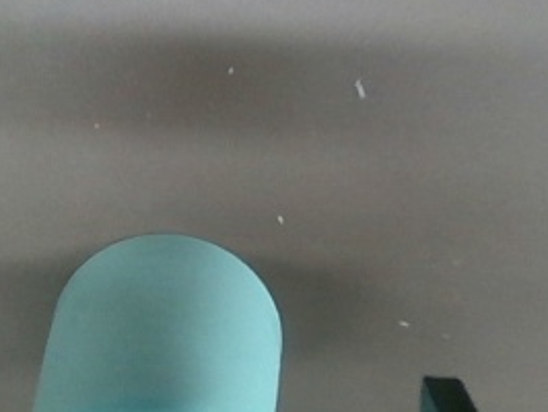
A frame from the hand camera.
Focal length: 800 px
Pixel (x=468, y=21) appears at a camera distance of 24 centimetres.
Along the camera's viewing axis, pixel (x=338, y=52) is 24 centimetres out.
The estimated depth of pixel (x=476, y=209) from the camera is 26 centimetres.
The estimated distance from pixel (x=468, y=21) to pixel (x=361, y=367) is 12 centimetres.
